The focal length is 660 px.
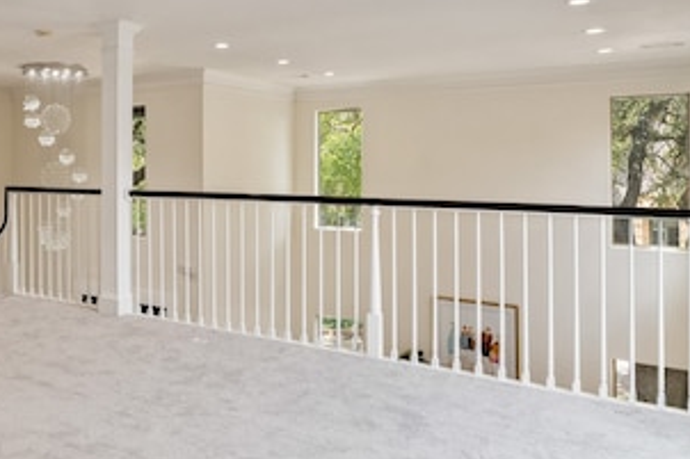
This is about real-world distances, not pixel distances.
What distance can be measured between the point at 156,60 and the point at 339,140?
346 centimetres

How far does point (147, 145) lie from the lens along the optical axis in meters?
8.16

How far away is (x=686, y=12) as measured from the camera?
537 cm

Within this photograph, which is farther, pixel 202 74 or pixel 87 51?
pixel 202 74

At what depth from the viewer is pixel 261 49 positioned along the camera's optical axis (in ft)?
21.0

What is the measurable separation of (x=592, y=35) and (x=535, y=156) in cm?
246

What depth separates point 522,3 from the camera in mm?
4873

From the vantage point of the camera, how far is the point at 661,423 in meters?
3.52

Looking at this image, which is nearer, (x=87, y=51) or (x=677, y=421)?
(x=677, y=421)

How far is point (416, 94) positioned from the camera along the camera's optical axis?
8.97 m

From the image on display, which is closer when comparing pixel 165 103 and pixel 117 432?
pixel 117 432

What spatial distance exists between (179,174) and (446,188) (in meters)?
3.43

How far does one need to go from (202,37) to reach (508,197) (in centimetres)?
451

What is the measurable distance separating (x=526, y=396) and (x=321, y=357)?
118 centimetres

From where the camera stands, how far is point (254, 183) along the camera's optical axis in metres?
8.87

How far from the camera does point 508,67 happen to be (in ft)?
26.1

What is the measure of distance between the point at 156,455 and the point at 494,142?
677 cm

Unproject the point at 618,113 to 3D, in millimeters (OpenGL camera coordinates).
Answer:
(2955, 1362, -8197)

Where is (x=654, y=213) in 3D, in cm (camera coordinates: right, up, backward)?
(154, 11, -387)

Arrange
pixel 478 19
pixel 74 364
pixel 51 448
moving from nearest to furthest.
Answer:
pixel 51 448, pixel 74 364, pixel 478 19

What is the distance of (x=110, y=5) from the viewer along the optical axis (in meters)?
4.41

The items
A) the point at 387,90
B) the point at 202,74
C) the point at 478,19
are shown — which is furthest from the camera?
the point at 387,90

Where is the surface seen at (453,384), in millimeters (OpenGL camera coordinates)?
(540, -826, -3913)
